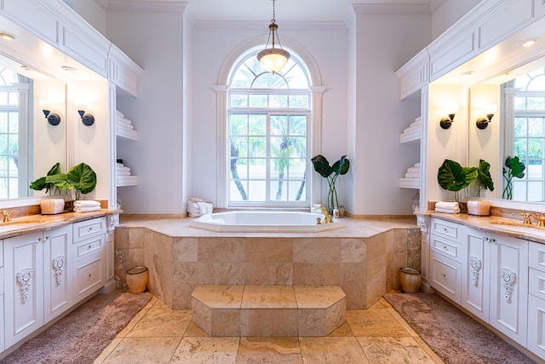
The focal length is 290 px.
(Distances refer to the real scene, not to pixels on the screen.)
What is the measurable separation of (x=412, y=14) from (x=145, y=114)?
11.7 ft

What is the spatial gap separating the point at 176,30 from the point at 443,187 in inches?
140

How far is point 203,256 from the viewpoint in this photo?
2.54m

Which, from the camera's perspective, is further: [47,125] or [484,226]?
[47,125]

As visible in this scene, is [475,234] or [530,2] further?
[475,234]

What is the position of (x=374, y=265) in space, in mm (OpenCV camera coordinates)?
(934, 766, 2668)

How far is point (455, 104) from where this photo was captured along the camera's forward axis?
117 inches

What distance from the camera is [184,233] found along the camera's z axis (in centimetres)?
268

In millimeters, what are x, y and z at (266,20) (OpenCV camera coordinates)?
(-74, -2138, 3863)

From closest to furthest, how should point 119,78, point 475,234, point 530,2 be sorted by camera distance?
1. point 530,2
2. point 475,234
3. point 119,78

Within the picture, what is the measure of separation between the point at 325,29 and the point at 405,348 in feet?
12.3

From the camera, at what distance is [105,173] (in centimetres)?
295

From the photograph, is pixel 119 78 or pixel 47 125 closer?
pixel 47 125

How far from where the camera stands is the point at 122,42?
3.62 metres

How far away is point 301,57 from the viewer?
3994 mm

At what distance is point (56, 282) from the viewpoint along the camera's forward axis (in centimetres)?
225

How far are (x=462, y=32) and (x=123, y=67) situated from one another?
11.0 feet

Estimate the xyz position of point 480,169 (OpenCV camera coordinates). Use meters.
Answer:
(2.02, -0.12, 2.82)

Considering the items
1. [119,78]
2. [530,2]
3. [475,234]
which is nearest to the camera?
[530,2]

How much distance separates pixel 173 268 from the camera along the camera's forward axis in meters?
2.55

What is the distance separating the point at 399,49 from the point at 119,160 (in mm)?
3730

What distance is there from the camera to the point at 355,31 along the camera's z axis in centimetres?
364

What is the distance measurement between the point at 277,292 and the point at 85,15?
3.61m
